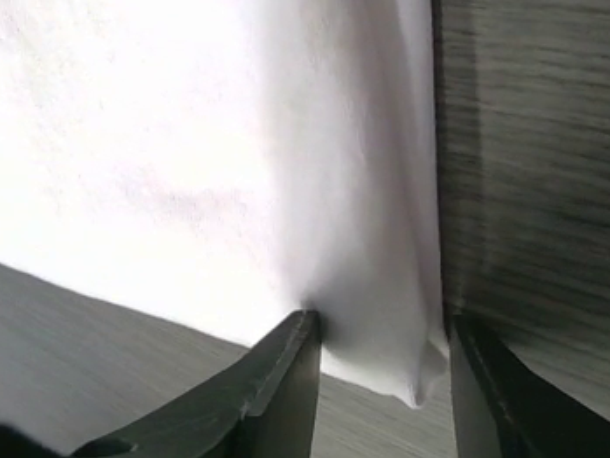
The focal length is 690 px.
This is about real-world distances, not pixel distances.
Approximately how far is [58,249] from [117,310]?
56mm

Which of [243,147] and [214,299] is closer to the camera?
[243,147]

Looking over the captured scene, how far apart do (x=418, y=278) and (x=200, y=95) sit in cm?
6.1

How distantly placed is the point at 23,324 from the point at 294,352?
0.891ft

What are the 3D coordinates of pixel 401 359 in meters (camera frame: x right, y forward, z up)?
(0.020, 0.142, -0.027)

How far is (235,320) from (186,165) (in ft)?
0.132

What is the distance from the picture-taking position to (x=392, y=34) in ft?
0.388

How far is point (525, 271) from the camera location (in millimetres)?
129

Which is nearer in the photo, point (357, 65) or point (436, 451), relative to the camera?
point (357, 65)

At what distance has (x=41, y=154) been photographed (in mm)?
204

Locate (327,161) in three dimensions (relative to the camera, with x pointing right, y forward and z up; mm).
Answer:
(5, 132, 13)

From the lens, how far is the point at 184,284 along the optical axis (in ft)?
0.597

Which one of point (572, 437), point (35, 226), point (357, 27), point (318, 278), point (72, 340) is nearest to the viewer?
point (572, 437)

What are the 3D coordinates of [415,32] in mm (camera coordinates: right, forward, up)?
(19, 116, 34)

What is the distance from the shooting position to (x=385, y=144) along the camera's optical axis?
0.409 feet

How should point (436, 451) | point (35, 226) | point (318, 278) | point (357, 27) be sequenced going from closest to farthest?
1. point (357, 27)
2. point (318, 278)
3. point (436, 451)
4. point (35, 226)

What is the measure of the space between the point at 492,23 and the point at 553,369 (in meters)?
0.070

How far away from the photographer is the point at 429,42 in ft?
0.383

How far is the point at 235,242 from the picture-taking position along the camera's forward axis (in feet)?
0.534

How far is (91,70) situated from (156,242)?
0.147 feet

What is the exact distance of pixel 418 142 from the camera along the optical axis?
125 mm

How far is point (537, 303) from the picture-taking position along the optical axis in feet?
0.428

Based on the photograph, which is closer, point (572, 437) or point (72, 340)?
point (572, 437)
